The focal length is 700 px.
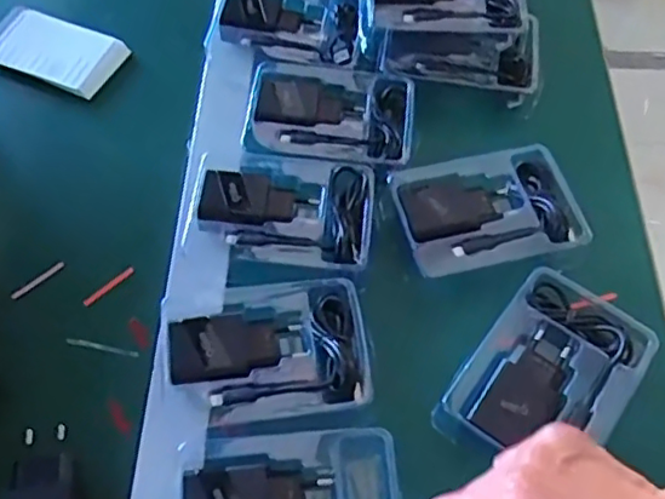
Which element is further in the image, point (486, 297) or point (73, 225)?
point (73, 225)

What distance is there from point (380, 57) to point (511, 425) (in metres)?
0.298

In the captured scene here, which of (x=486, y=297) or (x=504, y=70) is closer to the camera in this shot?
(x=486, y=297)

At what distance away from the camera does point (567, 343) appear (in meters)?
0.438

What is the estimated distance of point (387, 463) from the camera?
1.300 feet

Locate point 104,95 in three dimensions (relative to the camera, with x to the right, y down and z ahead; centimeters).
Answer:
(-18.7, -12.7, 57.4)

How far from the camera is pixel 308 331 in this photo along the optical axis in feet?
1.441

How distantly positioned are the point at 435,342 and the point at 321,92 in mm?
209

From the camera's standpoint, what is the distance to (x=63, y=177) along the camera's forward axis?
20.88 inches

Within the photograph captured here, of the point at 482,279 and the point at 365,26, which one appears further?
the point at 365,26

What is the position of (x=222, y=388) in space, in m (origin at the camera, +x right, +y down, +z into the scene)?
(-0.064, 0.081, 0.407)

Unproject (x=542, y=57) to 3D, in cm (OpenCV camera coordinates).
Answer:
(16.8, -15.3, 56.0)

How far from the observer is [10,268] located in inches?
18.91

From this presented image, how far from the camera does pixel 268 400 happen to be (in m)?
0.405

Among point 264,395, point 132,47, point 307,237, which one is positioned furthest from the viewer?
point 132,47

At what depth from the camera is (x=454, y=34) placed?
0.531 meters

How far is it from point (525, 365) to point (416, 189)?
137 millimetres

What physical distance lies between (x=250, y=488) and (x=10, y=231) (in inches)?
10.13

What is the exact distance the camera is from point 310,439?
39.5cm

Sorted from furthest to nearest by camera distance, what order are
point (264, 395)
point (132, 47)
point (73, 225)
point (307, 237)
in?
point (132, 47) → point (73, 225) → point (307, 237) → point (264, 395)

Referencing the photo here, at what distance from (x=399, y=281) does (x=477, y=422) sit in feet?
0.378

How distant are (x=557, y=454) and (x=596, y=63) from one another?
406mm

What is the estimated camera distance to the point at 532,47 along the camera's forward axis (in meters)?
0.555
